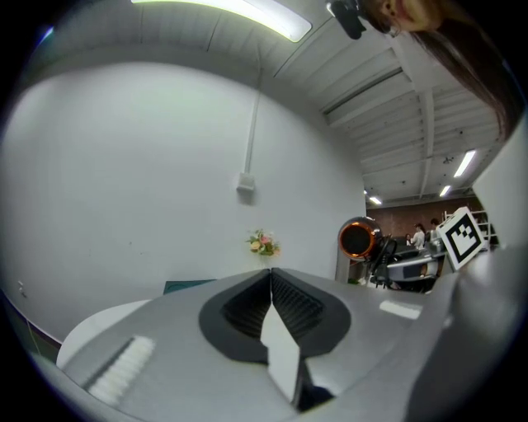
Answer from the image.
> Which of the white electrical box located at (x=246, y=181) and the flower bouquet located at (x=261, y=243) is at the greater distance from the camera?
The white electrical box.
